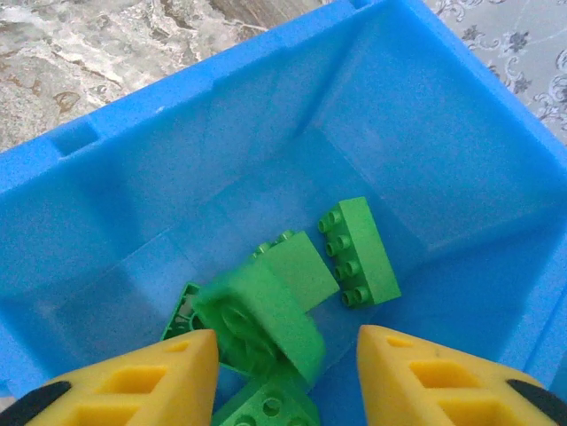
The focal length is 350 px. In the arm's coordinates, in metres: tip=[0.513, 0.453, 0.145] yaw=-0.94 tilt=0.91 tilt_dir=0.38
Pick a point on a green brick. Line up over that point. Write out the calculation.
Green brick: pixel (365, 275)
Spot straight below the gripper: (226, 359)
Gap right in the picture: about 0.071 m
Gap up in the picture: about 0.043 m
Picture right, in the arm's axes = (cos(yaw), sin(yaw)) = (cos(-0.94), sin(-0.94)) = (0.590, -0.808)
Picture up, in the arm's axes = (-sin(yaw), cos(yaw)) = (0.808, 0.590)
Move = gap right * picture right + gap up * picture up = 0.071 * (0.590, -0.808) + 0.043 * (0.808, 0.590) = (0.077, -0.032) m
New position = tip + move = (0.513, 0.453) + (0.077, -0.032) = (0.590, 0.421) m
Length of the move = sqrt(0.077^2 + (-0.032)^2) = 0.083 m
Already lined up (within 0.02 m)? 0.083 >= 0.02, so no
